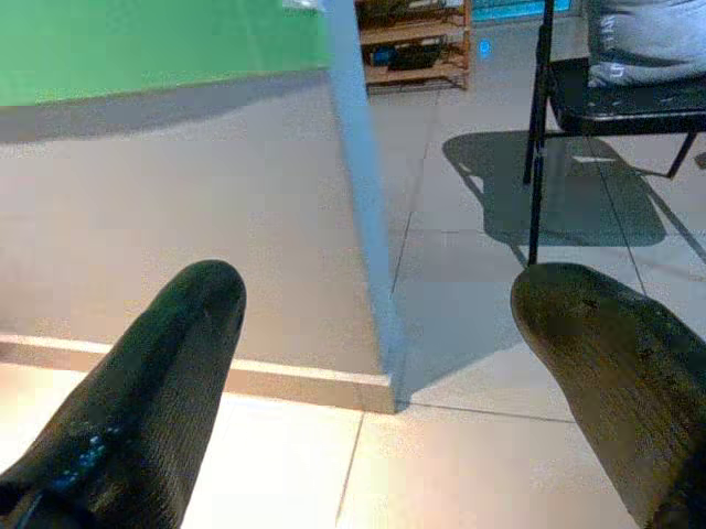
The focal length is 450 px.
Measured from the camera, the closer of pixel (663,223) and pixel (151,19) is pixel (151,19).
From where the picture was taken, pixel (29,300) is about 85.2 cm away.
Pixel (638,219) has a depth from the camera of 108.4 cm.
